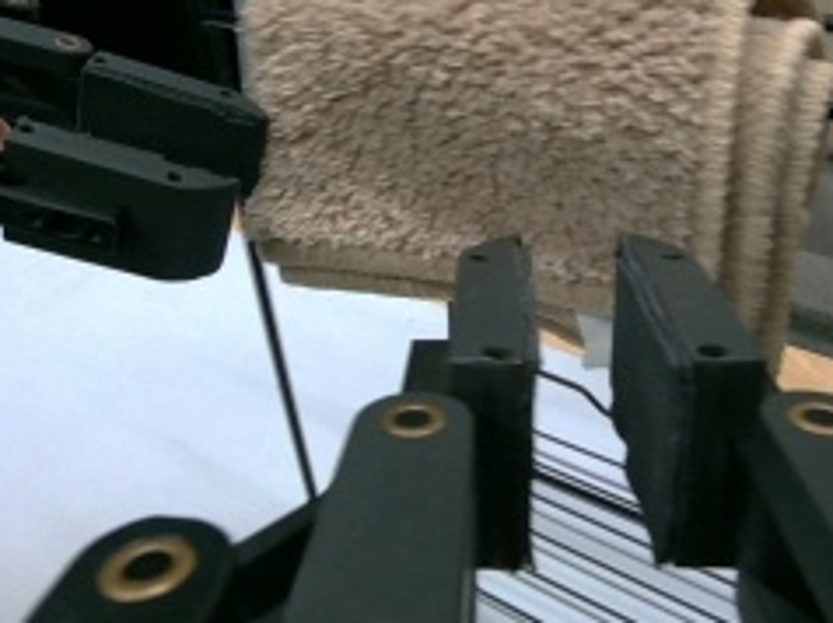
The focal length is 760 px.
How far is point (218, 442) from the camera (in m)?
0.42
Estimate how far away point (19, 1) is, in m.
0.18
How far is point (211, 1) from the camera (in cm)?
154.7
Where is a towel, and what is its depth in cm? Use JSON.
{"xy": [561, 92], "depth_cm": 15.0}
